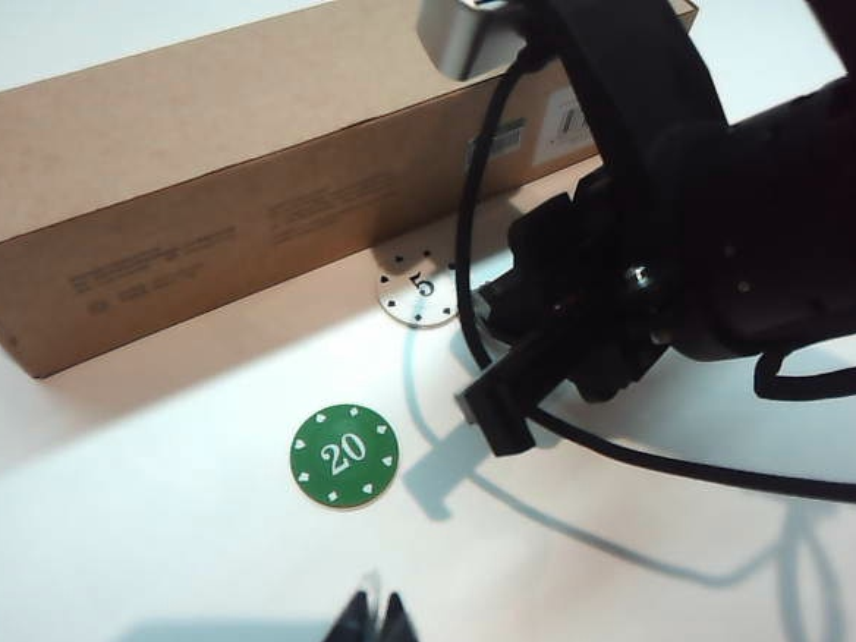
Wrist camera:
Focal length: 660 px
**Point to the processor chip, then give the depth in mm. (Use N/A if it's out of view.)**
N/A

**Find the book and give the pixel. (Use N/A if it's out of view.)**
N/A

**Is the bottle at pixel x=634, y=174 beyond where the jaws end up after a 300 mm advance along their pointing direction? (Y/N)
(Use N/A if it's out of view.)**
N/A

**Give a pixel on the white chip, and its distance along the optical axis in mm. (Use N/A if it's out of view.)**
x=419, y=286, 277 mm

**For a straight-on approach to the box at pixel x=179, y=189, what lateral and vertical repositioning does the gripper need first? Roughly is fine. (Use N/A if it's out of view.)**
73 mm to the left; 23 mm up.

